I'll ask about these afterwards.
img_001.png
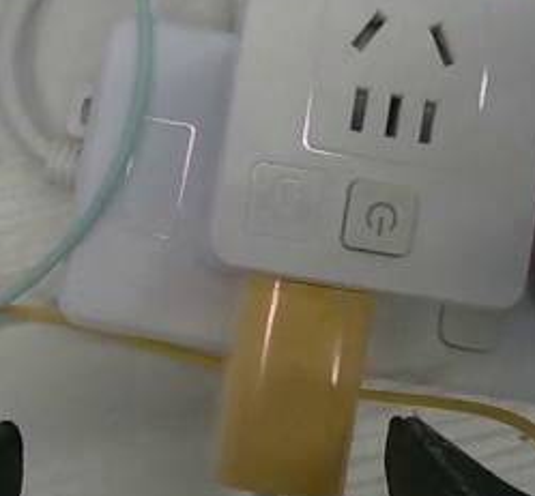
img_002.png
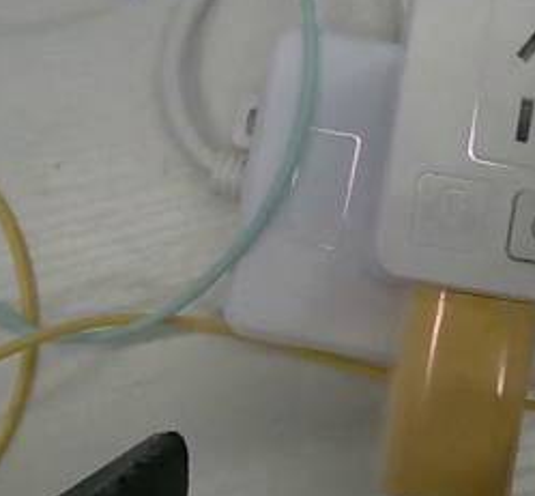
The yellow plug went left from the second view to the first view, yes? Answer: yes
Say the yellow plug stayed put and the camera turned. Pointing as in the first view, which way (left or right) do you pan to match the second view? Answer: left
